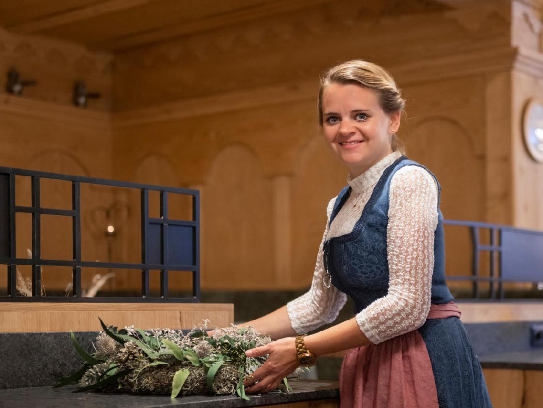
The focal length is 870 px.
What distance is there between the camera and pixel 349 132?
6.68ft

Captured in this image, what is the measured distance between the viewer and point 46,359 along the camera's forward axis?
2.24 metres

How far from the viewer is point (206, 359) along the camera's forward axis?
6.47 feet

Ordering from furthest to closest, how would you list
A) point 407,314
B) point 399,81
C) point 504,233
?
point 399,81
point 504,233
point 407,314

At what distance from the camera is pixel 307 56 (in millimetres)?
7590

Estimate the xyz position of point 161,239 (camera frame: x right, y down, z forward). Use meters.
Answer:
(-0.38, 0.12, 3.02)

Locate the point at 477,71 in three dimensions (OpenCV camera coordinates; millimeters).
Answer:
(1574, -1013, 6671)

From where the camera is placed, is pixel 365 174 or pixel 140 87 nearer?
pixel 365 174

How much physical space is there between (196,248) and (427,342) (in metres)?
1.30

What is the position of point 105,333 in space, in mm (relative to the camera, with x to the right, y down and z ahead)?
(-414, 322, 2186)

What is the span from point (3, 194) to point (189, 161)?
6.00 m

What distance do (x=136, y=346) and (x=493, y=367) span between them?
7.75ft

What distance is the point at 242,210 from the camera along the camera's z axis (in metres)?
8.13

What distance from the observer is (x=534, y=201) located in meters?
6.68

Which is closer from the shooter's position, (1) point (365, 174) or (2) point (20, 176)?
(1) point (365, 174)

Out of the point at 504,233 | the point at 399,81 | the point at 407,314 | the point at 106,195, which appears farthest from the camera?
the point at 106,195

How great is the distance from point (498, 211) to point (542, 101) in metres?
1.04

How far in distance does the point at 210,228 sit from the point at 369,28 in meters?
2.45

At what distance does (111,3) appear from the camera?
7.16 meters

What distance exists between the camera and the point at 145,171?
8758 millimetres

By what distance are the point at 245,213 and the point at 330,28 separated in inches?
73.0

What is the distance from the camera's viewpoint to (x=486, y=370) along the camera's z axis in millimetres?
3976

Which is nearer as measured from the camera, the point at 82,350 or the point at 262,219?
the point at 82,350
